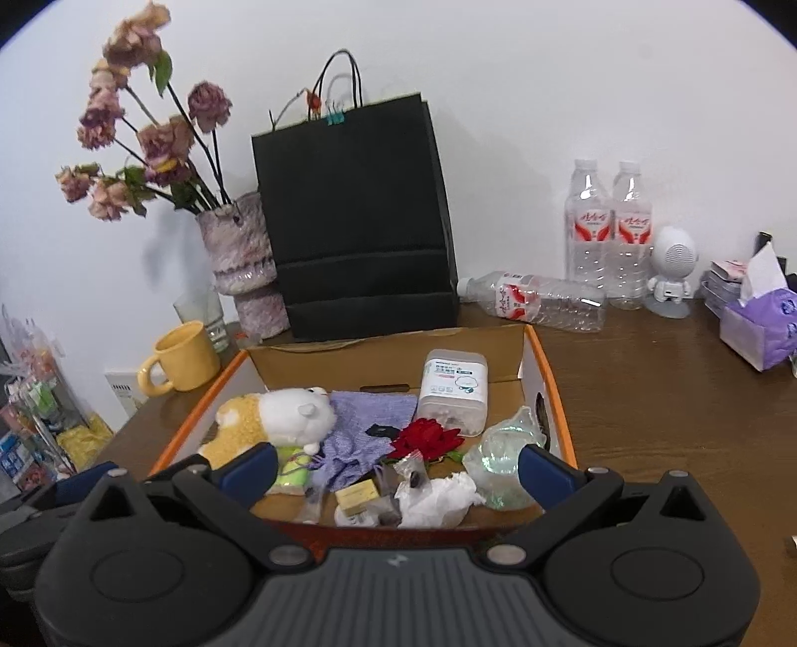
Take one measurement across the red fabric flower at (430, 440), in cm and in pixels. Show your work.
Real size ≈ 6.4 cm
Edges: (392, 441), (464, 440)
Apparent size = √((464 − 392)² + (441 − 440)²) = 72 px
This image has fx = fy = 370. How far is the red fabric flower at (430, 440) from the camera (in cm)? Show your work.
Distance from the camera = focal length × real size ÷ apparent size = 370 × 6.4 ÷ 72 = 32.9 cm
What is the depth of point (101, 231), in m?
0.70
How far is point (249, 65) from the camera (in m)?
0.44
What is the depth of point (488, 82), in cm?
40.8
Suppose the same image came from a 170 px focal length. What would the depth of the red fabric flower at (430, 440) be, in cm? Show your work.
Distance from the camera = focal length × real size ÷ apparent size = 170 × 6.4 ÷ 72 = 15.1 cm
